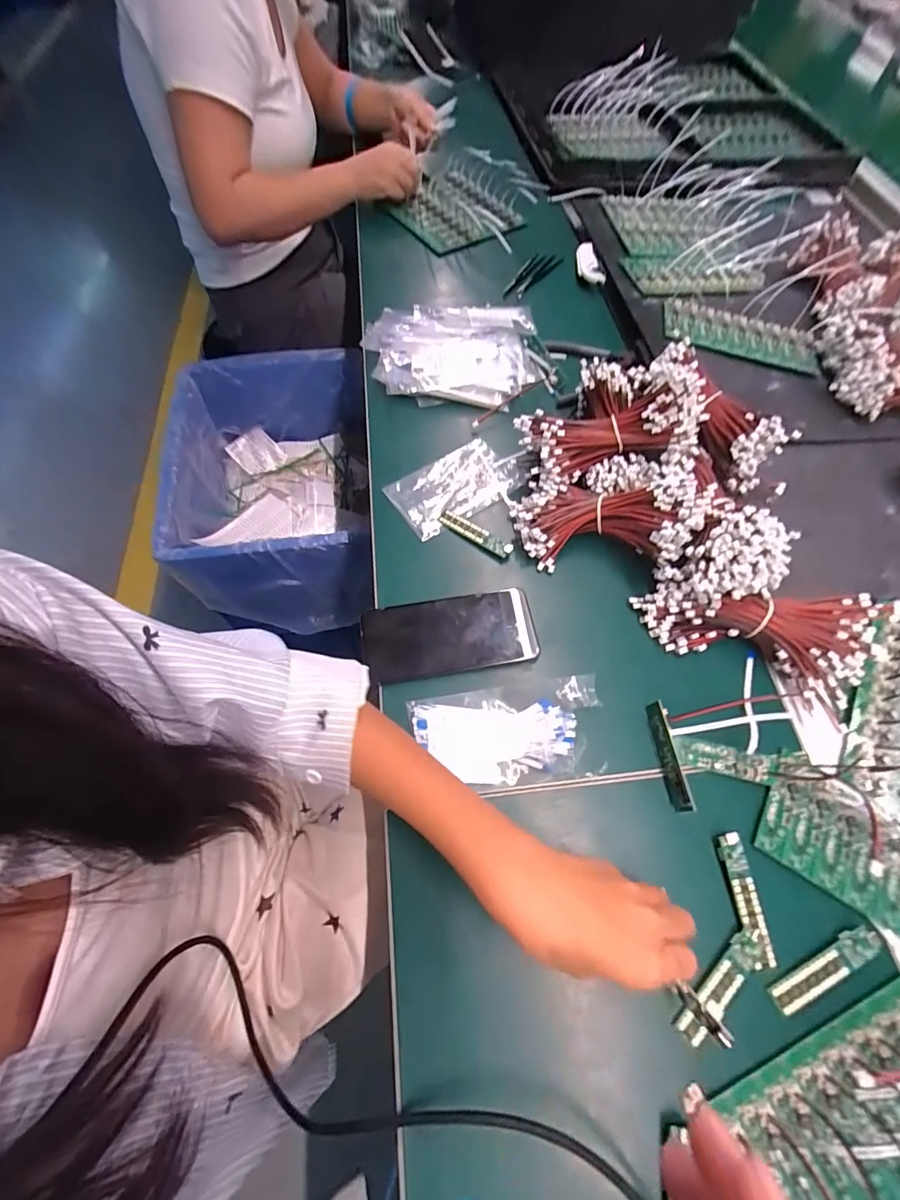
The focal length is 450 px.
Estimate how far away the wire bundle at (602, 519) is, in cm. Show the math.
Endpoints: (514, 527), (716, 481)
Physical size: about 19.9 cm
Size in pixels = sqrt((716 - 514)^2 + (527 - 481)^2) = 207 px
Depth = focal length * physical size / size in pixels = 450 * 19.9 / 207 = 43.3 cm
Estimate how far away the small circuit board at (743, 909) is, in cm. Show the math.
Endpoints: (725, 832), (765, 969)
Physical size: about 10.3 cm
Size in pixels = sqrt((765 - 725)^2 + (969 - 832)^2) = 143 px
Depth = focal length * physical size / size in pixels = 450 * 10.3 / 143 = 32.4 cm
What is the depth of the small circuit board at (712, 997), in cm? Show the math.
Endpoints: (755, 942), (685, 1038)
Physical size: about 7.9 cm
Size in pixels = sqrt((755 - 685)^2 + (1038 - 942)^2) = 119 px
Depth = focal length * physical size / size in pixels = 450 * 7.9 / 119 = 29.9 cm
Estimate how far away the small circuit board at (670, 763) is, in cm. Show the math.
Endpoints: (651, 703), (685, 812)
Physical size: about 9.2 cm
Size in pixels = sqrt((685 - 651)^2 + (812 - 703)^2) = 114 px
Depth = focal length * physical size / size in pixels = 450 * 9.2 / 114 = 36.3 cm
